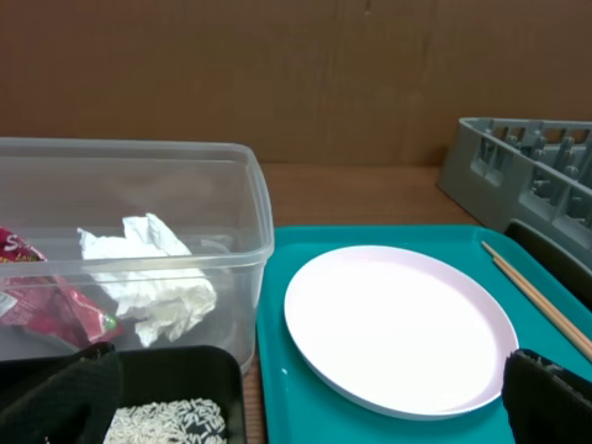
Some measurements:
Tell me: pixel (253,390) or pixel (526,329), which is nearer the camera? pixel (253,390)
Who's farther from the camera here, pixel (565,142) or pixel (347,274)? pixel (565,142)
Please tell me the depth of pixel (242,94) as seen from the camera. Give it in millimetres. about 567 mm
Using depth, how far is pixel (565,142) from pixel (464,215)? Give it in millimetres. about 248 mm
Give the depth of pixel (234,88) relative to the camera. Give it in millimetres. about 561 mm
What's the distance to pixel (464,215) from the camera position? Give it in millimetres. about 537 mm
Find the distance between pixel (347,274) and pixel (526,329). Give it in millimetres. about 166 mm
